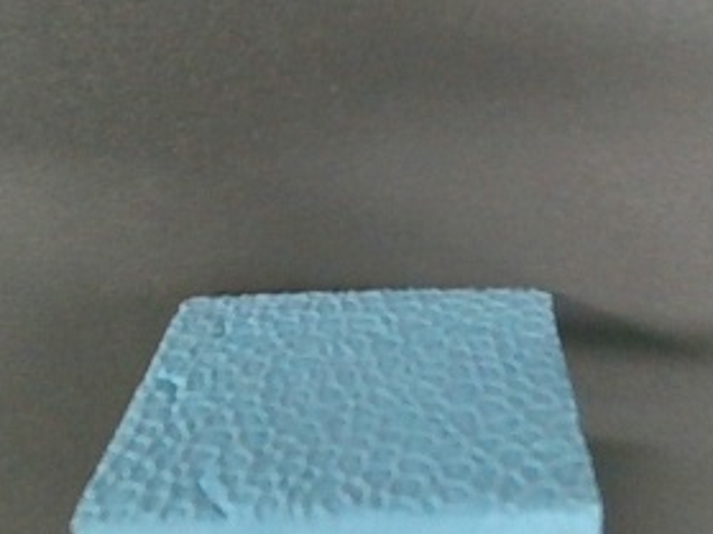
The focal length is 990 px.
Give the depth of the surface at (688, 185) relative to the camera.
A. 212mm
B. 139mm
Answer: B
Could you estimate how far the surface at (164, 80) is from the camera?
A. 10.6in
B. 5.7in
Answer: B
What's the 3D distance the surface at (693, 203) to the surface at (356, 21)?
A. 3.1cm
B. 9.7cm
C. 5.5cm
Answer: C
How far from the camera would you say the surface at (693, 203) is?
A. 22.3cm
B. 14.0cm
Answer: B
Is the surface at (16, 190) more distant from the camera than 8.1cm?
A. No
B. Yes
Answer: B
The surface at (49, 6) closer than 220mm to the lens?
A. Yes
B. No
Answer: A
